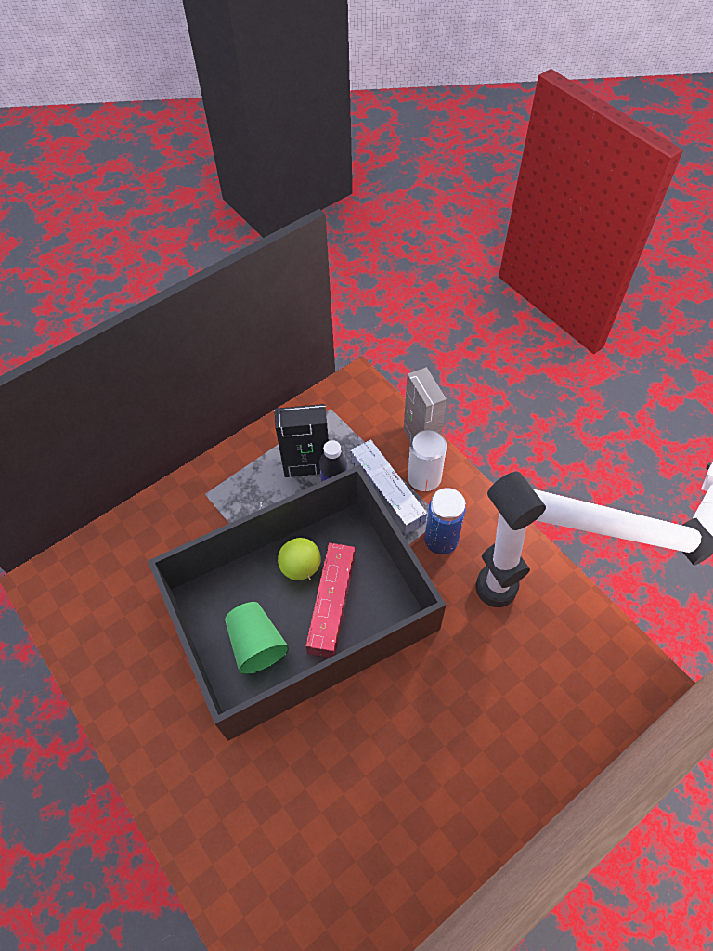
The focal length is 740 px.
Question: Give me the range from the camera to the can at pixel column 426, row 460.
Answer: 1.34 metres

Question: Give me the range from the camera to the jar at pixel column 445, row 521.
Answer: 1.26 metres

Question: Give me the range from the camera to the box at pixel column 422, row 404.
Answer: 1.34 metres

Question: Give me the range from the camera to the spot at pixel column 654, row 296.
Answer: 2.55 metres

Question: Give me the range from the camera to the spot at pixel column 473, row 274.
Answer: 2.62 metres

